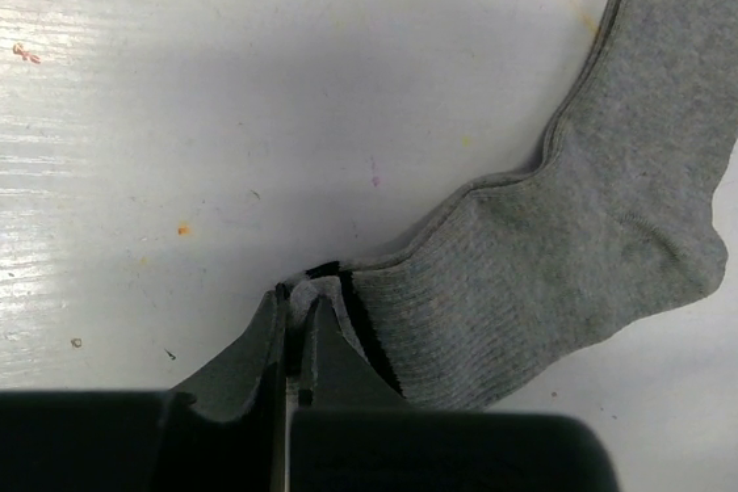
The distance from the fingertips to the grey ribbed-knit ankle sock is 0.083 m.
